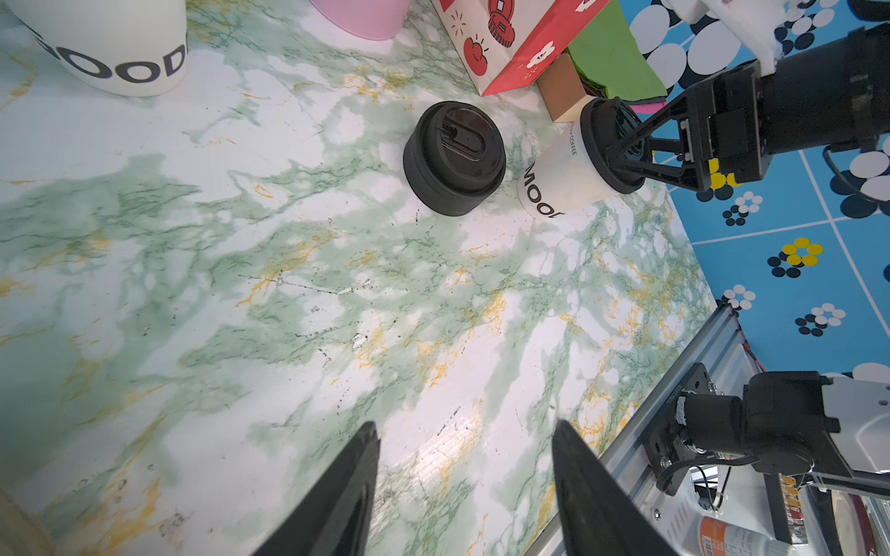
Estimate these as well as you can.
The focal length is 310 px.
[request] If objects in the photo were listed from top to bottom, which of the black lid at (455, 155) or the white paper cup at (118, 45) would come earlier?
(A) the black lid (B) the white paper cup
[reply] B
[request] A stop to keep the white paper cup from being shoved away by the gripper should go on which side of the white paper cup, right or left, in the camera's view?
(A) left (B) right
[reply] A
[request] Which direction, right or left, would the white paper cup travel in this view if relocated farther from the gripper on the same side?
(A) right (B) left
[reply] B
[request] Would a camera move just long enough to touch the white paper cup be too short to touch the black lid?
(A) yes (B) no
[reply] A
